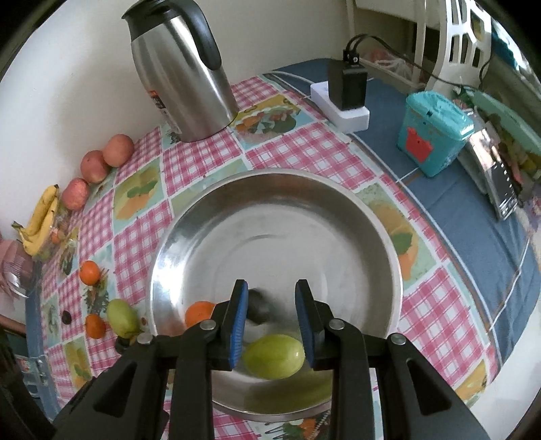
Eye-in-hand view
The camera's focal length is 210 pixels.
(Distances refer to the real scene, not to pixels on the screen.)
Quick check: how far is point (267,63) from point (161,356)?
=> I get 0.540 m.
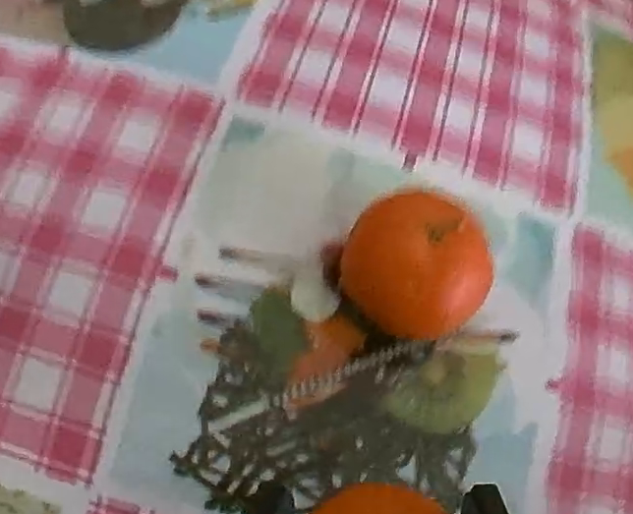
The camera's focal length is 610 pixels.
Quick check: how far is point (168,201) from point (117,427)?
=> I get 0.066 m.
